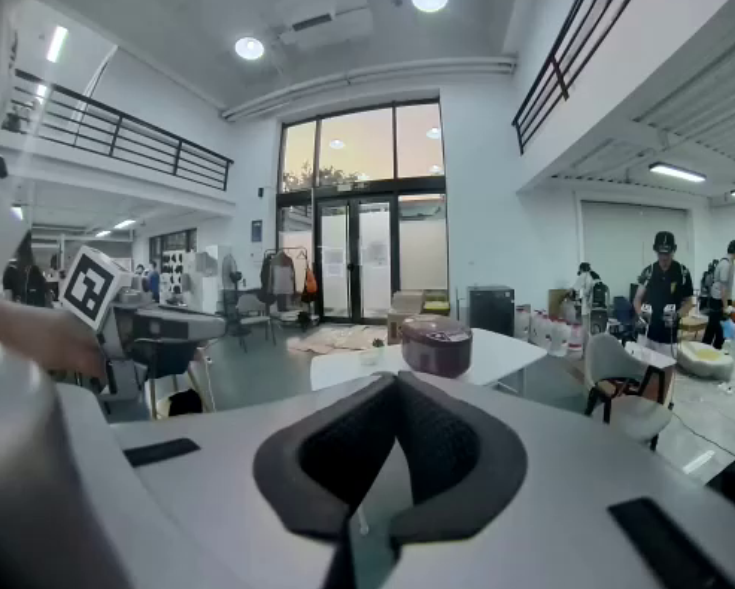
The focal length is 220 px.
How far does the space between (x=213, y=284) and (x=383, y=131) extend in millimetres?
4666

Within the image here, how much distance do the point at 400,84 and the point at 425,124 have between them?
3.118 feet

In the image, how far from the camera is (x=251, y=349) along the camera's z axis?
331.4cm

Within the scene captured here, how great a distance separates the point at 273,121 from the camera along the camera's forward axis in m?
3.971

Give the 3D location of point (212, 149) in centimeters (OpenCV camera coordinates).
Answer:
(-345.3, -292.3, 383.8)

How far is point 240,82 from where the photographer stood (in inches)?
133.33

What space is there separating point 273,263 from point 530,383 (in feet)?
14.069

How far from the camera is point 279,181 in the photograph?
14.602 ft

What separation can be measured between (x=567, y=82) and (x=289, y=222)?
5.075 metres

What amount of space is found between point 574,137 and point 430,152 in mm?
2725

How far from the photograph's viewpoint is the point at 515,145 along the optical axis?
9.378ft

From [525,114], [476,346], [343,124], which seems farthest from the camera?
[343,124]

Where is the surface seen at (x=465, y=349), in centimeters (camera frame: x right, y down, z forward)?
(37.9, 22.6, 83.4)

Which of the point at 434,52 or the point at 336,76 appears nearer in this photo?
the point at 434,52

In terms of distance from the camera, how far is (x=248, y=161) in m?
4.231

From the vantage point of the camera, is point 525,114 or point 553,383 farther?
point 525,114

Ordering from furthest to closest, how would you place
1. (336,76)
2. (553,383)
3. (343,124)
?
(343,124)
(336,76)
(553,383)

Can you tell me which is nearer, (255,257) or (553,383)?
(553,383)

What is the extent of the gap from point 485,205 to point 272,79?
5.132 meters

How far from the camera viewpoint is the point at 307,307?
448.9 centimetres

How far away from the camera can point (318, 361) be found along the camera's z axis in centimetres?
119.4

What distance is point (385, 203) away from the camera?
12.957ft

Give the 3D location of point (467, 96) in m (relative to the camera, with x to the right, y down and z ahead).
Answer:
(1.763, -3.650, 2.940)
